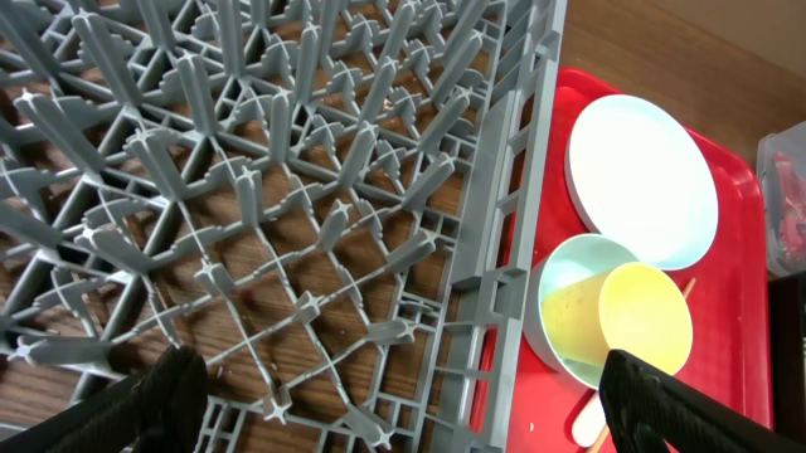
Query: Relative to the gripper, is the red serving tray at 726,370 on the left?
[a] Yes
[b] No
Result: b
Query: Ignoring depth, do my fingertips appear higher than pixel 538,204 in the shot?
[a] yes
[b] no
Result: b
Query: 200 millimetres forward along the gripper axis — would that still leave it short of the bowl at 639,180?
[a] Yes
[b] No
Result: a
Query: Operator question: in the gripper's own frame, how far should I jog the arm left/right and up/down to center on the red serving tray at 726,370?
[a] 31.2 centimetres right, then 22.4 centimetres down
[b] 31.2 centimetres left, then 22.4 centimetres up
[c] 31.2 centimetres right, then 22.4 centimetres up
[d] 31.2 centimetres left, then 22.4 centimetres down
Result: a
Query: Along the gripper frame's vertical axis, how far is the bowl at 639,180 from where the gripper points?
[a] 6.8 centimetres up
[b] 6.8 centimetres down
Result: b
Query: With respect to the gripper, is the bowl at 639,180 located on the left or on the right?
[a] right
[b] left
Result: a
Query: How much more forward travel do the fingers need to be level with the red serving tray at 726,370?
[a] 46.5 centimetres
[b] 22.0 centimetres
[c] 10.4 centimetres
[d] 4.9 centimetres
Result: b
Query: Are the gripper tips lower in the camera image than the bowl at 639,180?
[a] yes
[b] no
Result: a
